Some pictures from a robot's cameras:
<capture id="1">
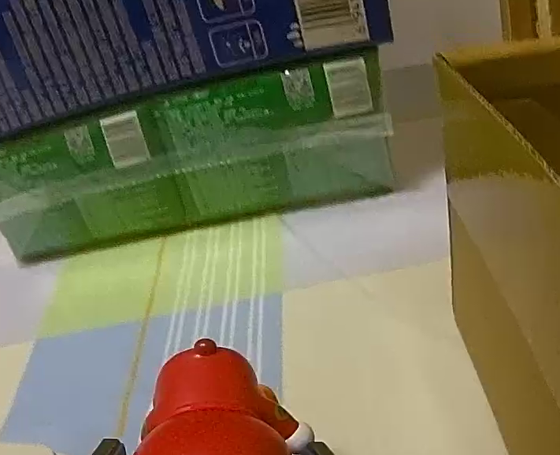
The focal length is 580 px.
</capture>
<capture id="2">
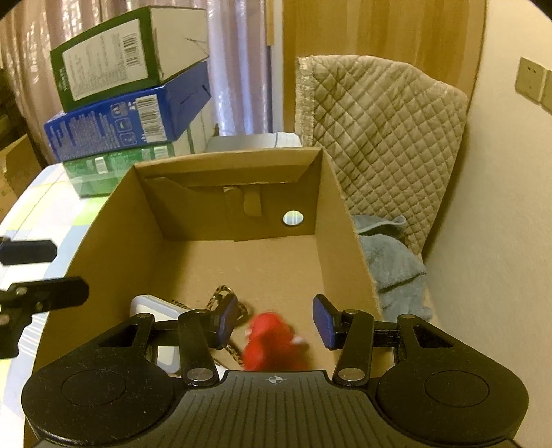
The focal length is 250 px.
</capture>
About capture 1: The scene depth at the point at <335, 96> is 32.7 centimetres.
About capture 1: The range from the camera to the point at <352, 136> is 33.6 centimetres.
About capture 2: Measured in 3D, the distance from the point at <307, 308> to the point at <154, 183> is 22.0 centimetres.
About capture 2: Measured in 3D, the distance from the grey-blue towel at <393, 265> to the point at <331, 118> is 34.5 centimetres.
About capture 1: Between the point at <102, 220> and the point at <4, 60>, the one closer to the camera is the point at <4, 60>.
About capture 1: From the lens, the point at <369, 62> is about 32.0 centimetres away.
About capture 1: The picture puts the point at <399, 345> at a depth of 26.6 centimetres.
